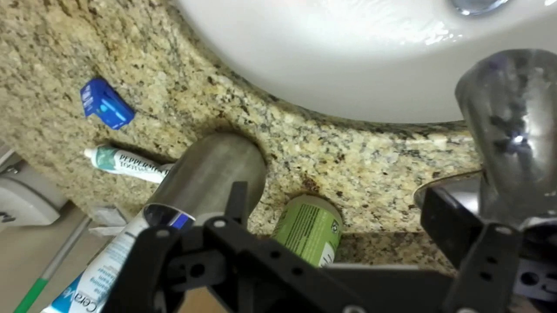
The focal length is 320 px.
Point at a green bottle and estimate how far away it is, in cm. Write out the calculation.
Pixel: (309, 230)
Edges: (281, 214), (339, 242)
Size in the image = √((339 − 281)² + (242 − 214)²) = 64 px
True size ≈ 6.4 cm
Distance from the camera = focal length × true size / size in the image = 320 × 6.4 / 64 = 32.0 cm
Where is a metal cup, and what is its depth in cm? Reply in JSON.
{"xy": [218, 174], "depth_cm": 27.3}
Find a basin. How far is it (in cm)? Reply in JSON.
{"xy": [347, 73], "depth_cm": 24.1}
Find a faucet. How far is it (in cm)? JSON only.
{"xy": [513, 134], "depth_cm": 13.9}
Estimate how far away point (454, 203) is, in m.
0.138
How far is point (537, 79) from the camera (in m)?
0.129
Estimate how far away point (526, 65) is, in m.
0.129
